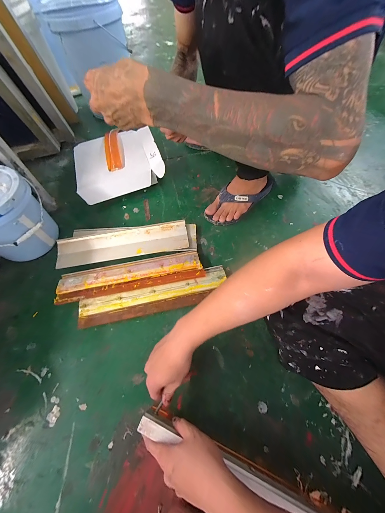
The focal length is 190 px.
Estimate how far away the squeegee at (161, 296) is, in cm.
50.3
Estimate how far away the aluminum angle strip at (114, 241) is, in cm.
56.0
